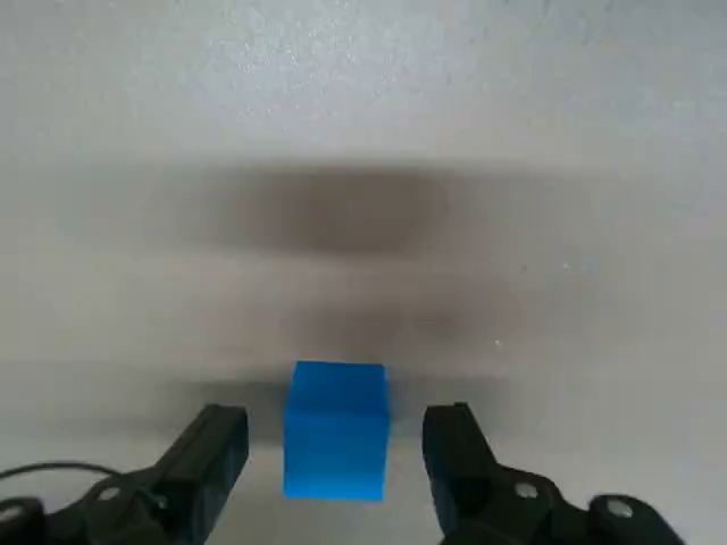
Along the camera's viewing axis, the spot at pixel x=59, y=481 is 19 centimetres out.
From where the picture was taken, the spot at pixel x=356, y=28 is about 14 centimetres away.
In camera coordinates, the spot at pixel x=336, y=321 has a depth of 17 centimetres.
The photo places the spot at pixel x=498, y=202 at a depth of 16 centimetres.
